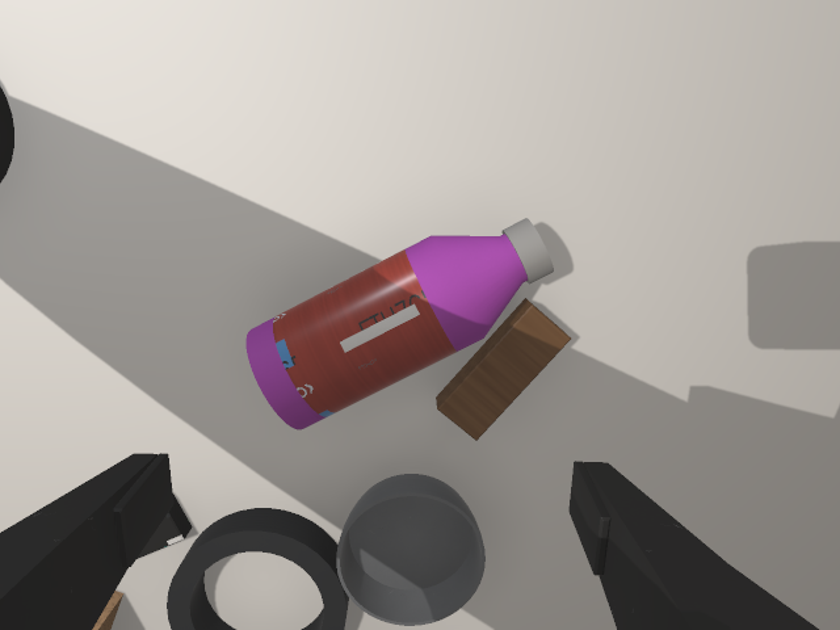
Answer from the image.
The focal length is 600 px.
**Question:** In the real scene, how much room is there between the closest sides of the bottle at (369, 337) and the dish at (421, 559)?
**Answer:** approx. 5.5 cm

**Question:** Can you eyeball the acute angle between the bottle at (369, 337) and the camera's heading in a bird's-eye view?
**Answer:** approx. 67°

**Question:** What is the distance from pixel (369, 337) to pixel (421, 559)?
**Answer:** approx. 16.1 cm

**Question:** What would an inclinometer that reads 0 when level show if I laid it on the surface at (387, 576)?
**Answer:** approx. 1°

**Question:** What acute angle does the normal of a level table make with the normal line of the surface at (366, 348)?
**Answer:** approx. 2°

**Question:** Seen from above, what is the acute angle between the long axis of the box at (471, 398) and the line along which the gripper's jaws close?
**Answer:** approx. 51°

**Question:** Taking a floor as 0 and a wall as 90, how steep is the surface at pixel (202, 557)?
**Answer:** approx. 0°

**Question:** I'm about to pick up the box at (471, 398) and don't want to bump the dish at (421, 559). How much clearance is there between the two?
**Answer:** approx. 3.4 cm

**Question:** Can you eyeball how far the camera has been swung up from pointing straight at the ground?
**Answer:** approx. 12°

